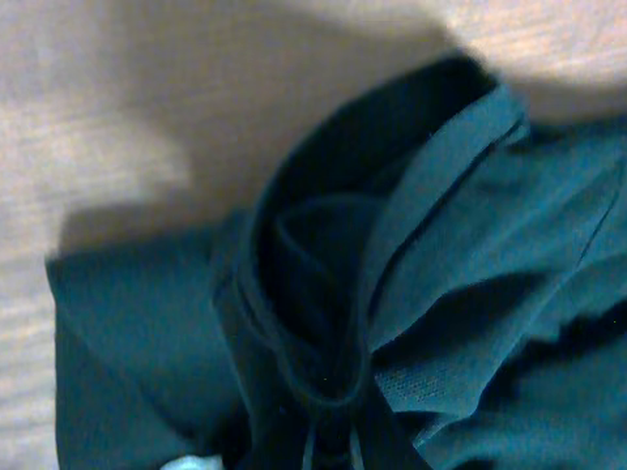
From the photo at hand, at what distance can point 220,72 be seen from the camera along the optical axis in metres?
0.164

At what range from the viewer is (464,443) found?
172mm

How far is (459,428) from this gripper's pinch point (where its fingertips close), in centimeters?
10.8

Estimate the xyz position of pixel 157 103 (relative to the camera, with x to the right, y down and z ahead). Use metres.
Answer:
(-0.060, -0.050, 0.164)

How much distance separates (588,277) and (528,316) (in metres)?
0.039

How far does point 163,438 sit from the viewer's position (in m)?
0.178

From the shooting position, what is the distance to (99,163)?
0.165m

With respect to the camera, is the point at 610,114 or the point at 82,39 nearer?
the point at 82,39

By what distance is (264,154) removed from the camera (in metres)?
0.171

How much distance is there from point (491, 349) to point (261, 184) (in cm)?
11.0

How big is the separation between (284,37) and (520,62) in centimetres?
10.0

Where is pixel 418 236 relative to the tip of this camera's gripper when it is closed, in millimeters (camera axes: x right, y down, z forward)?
(37, -33, 60)

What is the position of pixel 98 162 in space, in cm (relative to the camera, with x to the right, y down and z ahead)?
(-8.3, -2.8, 16.5)

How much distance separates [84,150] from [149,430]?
11.6 centimetres

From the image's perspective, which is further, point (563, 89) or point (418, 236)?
point (563, 89)

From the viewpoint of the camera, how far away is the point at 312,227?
151 mm

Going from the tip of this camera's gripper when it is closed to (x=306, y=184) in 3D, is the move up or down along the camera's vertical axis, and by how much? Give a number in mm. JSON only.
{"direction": "up", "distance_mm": 53}

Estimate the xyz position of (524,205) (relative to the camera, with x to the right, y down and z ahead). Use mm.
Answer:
(82, -11, 162)

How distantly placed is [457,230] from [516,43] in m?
0.086

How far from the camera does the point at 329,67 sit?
0.168 m

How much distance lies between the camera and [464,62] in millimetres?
172

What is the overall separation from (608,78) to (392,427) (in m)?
0.193

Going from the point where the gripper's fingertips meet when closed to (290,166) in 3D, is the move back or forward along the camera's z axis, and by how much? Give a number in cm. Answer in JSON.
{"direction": "forward", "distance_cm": 7.1}

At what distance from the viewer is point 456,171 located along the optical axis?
157mm
